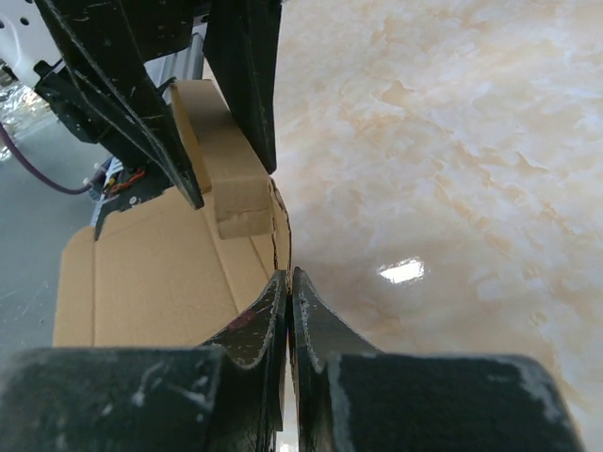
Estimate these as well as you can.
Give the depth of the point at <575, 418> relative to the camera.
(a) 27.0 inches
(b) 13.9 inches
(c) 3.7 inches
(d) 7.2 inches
d
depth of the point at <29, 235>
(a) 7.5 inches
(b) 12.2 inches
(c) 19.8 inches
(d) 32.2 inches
c
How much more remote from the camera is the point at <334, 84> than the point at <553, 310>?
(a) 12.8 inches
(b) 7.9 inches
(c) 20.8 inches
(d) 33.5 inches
b
